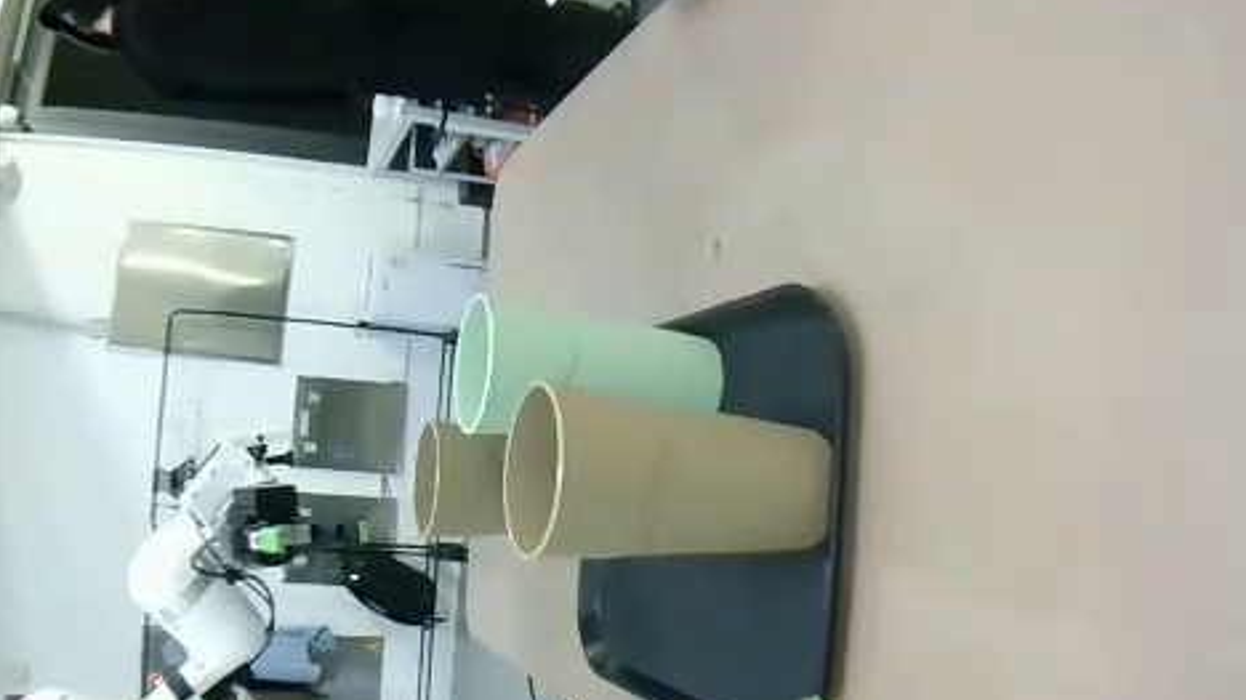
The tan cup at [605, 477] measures 6.8 centimetres across.
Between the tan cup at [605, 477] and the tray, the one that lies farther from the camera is the tray.
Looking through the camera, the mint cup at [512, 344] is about 54.9 centimetres away.
